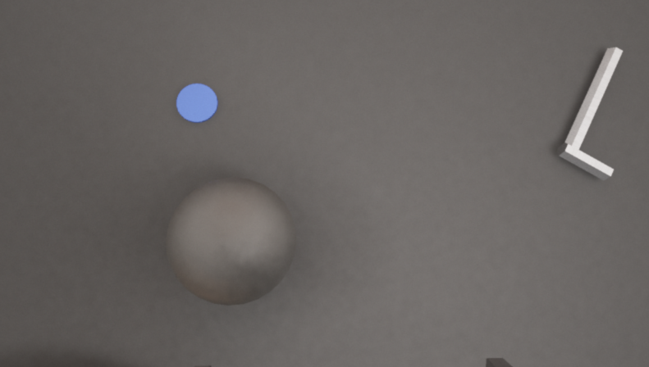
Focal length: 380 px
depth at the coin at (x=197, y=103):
21 centimetres
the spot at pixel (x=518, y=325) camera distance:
21 centimetres
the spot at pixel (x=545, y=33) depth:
23 centimetres
